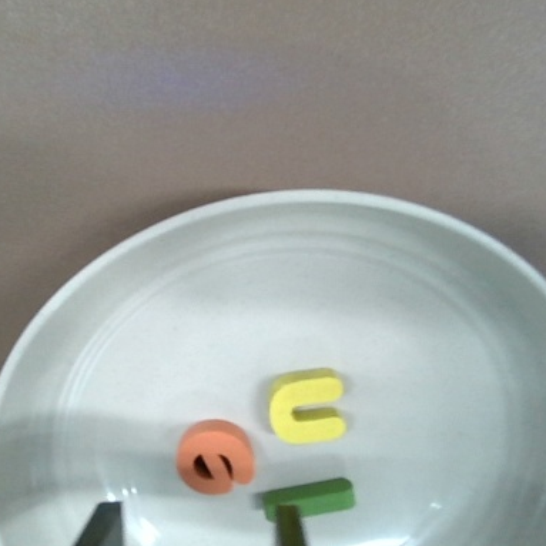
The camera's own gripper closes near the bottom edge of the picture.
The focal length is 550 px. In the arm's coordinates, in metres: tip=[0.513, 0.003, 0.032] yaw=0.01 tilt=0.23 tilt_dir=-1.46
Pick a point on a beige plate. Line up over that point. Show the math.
Beige plate: at (519, 362)
Going straight down, the gripper lands at: (203, 485)
Offset right in the image ≈ 0.099 m
Offset up in the image ≈ 0.045 m
Image right, in the arm's axes = (cos(yaw), sin(yaw)) = (cos(0.01), sin(0.01)) = (1.000, 0.010)
Image up, in the arm's axes = (-sin(yaw), cos(yaw)) = (-0.010, 1.000)
Move = offset right × image right + offset up × image up = 0.099 × (1.000, 0.010) + 0.045 × (-0.010, 1.000) = (0.099, 0.046) m
Goal = tip + move = (0.513, 0.003) + (0.099, 0.046) = (0.612, 0.049) m
Length of the move = √(0.099² + 0.046²) = 0.109 m
Lined up to begin with (within 0.02 m)? 0.109 ≥ 0.02, so no
